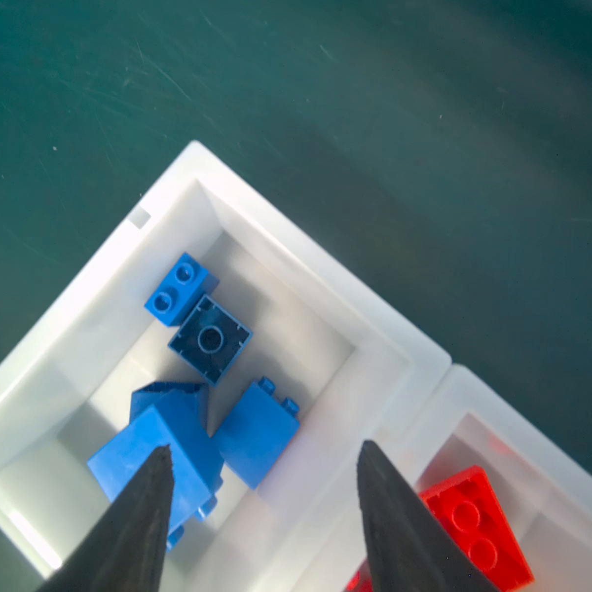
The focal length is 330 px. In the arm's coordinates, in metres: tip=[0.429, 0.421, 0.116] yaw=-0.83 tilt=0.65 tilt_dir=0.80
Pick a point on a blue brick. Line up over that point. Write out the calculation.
Blue brick: at (188, 282)
Spot straight below the gripper: (258, 411)
Offset right in the image ≈ -0.032 m
Offset up in the image ≈ 0.058 m
Image right, in the arm's axes = (cos(yaw), sin(yaw)) = (cos(-0.83), sin(-0.83)) = (0.675, -0.738)
Image up, in the arm's axes = (-sin(yaw), cos(yaw)) = (0.738, 0.675)
Move = offset right · image right + offset up · image up = -0.032 · (0.675, -0.738) + 0.058 · (0.738, 0.675) = (0.021, 0.063) m
New position = tip + move = (0.429, 0.421) + (0.021, 0.063) = (0.450, 0.484) m
Length of the move = √(0.021² + 0.063²) = 0.066 m
Lined up before moving (within 0.02 m)? 0.066 ≥ 0.02, so no
